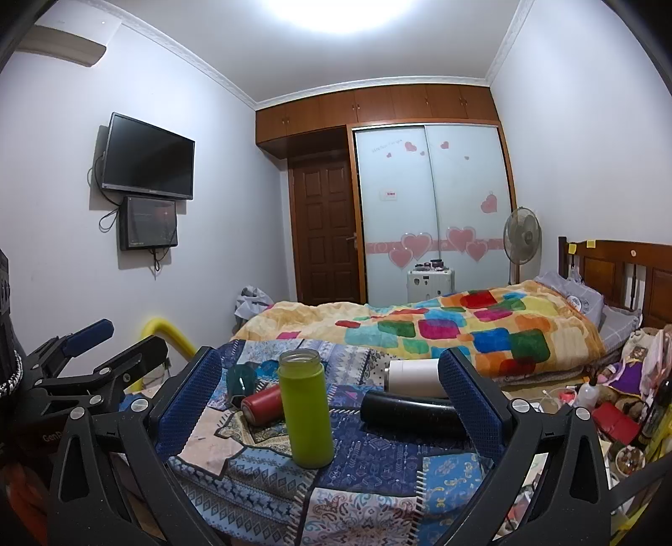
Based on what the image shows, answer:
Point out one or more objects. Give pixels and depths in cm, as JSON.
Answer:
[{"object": "green cup", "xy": [305, 409], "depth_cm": 29.7}, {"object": "red cup", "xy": [261, 405], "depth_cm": 41.8}, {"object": "white cup", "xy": [414, 374], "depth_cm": 45.1}, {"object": "teal cup", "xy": [241, 380], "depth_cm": 50.1}, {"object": "black cup", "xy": [414, 416], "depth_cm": 35.1}, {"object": "colourful blanket", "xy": [454, 331], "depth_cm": 88.8}]

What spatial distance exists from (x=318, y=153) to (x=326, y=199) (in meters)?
0.599

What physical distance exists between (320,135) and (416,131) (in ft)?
3.190

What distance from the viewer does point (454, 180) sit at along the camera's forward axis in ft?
6.692

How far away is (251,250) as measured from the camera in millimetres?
2422

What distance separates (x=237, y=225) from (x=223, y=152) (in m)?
0.675

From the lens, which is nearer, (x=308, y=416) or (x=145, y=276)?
(x=308, y=416)

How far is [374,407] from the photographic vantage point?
0.389 meters

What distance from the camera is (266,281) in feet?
8.778

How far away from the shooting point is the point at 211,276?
1822 millimetres

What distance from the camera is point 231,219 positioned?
6.843ft

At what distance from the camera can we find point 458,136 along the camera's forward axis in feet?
6.396

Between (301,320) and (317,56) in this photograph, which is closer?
(301,320)

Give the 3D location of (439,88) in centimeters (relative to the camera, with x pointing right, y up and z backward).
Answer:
(108.8, 187.6, -187.6)

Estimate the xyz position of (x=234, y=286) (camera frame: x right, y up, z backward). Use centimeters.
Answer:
(-80.0, -6.2, -210.4)

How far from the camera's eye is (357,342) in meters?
0.830

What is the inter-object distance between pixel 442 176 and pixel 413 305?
1450 mm

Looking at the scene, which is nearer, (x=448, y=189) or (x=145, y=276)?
(x=145, y=276)
